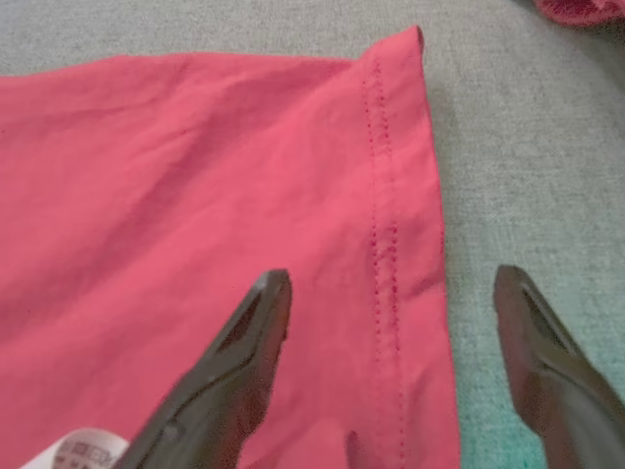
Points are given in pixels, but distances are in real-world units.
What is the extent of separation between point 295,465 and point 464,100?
117 millimetres

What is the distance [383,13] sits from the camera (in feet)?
0.626

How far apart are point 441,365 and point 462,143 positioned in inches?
2.77

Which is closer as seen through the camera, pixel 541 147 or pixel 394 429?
pixel 394 429

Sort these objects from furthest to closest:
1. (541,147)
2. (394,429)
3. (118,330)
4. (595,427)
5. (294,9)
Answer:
(294,9), (541,147), (118,330), (394,429), (595,427)

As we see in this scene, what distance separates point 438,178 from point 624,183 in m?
0.053

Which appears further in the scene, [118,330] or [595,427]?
[118,330]

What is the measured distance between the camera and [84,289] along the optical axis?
12.9cm

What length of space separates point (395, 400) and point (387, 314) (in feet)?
0.062

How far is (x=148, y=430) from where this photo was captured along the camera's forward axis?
73mm

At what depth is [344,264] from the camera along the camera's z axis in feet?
0.388

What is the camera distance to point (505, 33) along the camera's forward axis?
0.174 m

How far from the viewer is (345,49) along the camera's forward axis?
17.9 cm

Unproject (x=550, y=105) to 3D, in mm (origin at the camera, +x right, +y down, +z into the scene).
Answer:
(74, -41, 149)

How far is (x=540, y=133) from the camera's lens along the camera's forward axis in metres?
0.143

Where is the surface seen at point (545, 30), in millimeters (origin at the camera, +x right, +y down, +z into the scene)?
(84, -74, 172)

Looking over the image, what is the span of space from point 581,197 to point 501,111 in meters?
0.039

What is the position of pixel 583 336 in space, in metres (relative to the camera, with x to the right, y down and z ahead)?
(0.062, 0.023, 0.106)

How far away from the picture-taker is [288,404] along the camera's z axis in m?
0.103

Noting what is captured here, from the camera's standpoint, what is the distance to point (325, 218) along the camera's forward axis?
0.127 meters

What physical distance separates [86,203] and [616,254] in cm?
13.8

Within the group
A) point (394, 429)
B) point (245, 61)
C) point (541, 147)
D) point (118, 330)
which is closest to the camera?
point (394, 429)

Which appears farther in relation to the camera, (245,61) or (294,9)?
(294,9)
